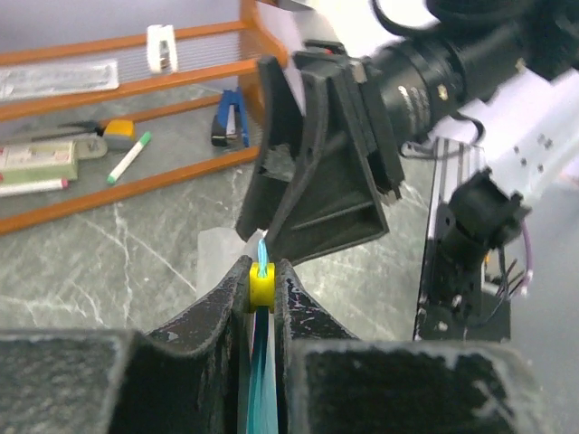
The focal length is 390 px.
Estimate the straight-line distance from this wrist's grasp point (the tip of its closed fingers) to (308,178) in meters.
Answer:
0.07

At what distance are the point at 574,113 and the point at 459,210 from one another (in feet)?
0.52

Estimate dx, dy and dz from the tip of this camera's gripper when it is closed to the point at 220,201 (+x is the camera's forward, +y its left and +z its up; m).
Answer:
(0.457, 0.099, 0.043)

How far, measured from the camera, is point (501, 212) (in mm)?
465

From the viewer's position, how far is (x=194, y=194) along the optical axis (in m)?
0.61

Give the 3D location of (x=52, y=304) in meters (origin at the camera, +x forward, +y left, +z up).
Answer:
(0.465, 0.289, -0.106)

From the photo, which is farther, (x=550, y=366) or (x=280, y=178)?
(x=550, y=366)

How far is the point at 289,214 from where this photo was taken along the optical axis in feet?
0.70

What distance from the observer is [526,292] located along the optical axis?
21.99 inches

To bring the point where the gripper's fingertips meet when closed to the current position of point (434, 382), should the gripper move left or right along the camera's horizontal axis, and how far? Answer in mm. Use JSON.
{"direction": "right", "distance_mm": 21}

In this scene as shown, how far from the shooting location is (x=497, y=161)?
473 millimetres

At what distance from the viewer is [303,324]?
0.09 meters

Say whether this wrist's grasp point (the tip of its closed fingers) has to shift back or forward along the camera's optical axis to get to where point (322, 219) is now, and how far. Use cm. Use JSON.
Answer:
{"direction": "forward", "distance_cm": 7.2}

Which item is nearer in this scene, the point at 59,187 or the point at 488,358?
the point at 488,358

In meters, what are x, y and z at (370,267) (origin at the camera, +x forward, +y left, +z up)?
(0.558, -0.115, -0.071)

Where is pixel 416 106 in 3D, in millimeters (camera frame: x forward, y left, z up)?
(218, -71, 62)

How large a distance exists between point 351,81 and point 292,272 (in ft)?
0.34

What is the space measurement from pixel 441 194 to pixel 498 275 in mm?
167

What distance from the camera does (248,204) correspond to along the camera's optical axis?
10.42 inches

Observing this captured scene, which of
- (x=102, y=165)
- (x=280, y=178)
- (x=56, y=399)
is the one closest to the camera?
(x=56, y=399)

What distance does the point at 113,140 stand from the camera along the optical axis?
24.21 inches

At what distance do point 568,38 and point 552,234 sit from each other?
514 mm

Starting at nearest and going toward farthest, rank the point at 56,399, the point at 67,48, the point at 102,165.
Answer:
1. the point at 56,399
2. the point at 67,48
3. the point at 102,165

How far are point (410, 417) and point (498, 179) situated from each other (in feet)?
1.66

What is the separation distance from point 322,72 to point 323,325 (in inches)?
5.19

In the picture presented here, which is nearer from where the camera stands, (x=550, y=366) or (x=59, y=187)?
(x=550, y=366)

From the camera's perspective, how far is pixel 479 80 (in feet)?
0.74
